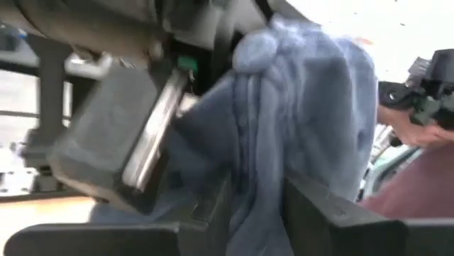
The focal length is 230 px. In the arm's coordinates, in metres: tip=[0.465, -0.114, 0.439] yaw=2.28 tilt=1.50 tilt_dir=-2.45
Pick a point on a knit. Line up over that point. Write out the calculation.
Knit: at (262, 143)
Spot straight below the gripper: (250, 170)
Gap right in the picture ≈ -0.003 m
Gap up in the picture ≈ -0.013 m, ignoring height (the point only appears above the landing spot because of the viewpoint)
Picture right, in the arm's axes = (cos(yaw), sin(yaw)) = (cos(2.28), sin(2.28)) = (-0.651, 0.759)
Picture up, in the arm's axes = (-sin(yaw), cos(yaw)) = (-0.759, -0.651)
Move = gap right × picture right + gap up × picture up = -0.003 × (-0.651, 0.759) + (-0.013) × (-0.759, -0.651) = (0.012, 0.006) m
Goal = tip + move = (0.465, -0.114) + (0.012, 0.006) = (0.477, -0.108) m
Distance to move = √(0.012² + 0.006²) = 0.013 m
Lined up to begin with (within 0.02 m)? 0.013 < 0.02, so yes
